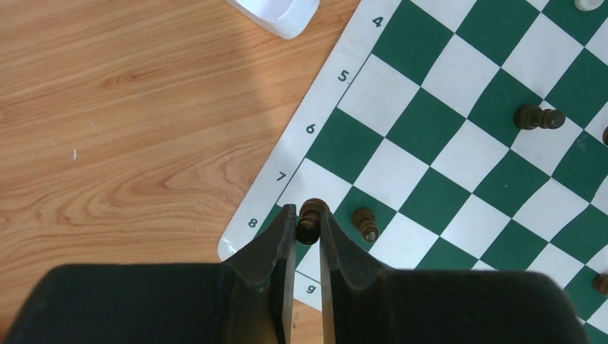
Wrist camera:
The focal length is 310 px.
Which has the larger depth value, the surface at 196,256 or the surface at 290,49?
Answer:
The surface at 196,256
In this picture, how far from the camera is the surface at 214,60?
Answer:
Around 0.183 m
What distance is there between the surface at 196,256 and the surface at 214,60?
Answer:
Around 0.131 m
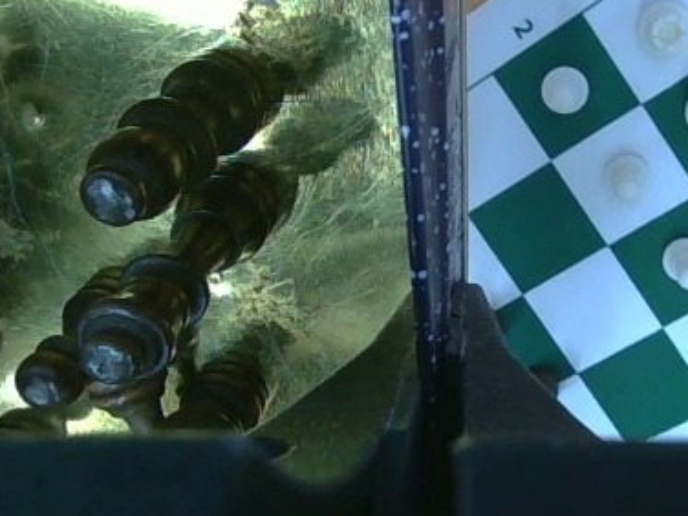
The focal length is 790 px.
Which has the larger depth value, the surface at 537,322 or the surface at 363,249?
Answer:
The surface at 537,322
In this picture, how far from the camera is the surface at 50,85?
Answer:
Around 0.148 m
What distance is there between the surface at 551,83 and the surface at 317,8?
Answer:
Around 0.153 m
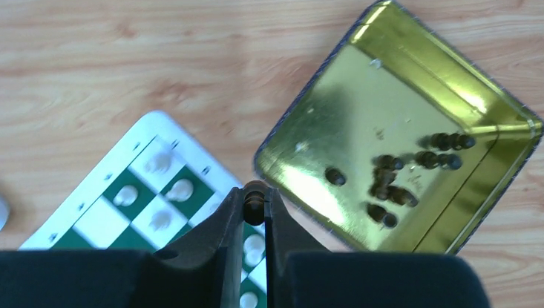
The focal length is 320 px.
Which has the larger depth value, the surface at 433,213 or the surface at 390,10?
Answer:
The surface at 433,213
In this picture, how far from the camera is the surface at 364,183?
Answer:
Around 0.296 m
What distance is there between the surface at 433,213 and the surface at 364,183?
Answer:
Around 0.070 m
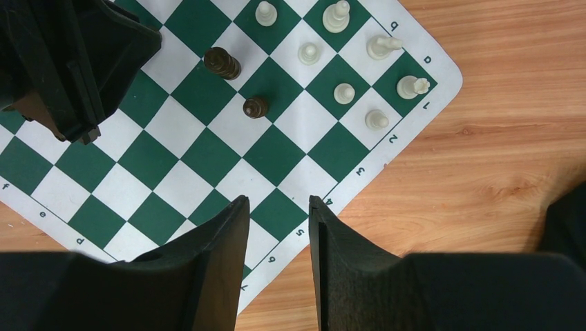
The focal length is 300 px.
Which has the larger depth value, the surface at 247,211 or the surface at 69,249?
Answer:
The surface at 69,249
In this picture, how far from the camera is the surface at 15,246?
Answer:
Around 0.261 m
What distance is there between the surface at 217,165 and the surface at 168,207?
Answer:
Around 0.057 m
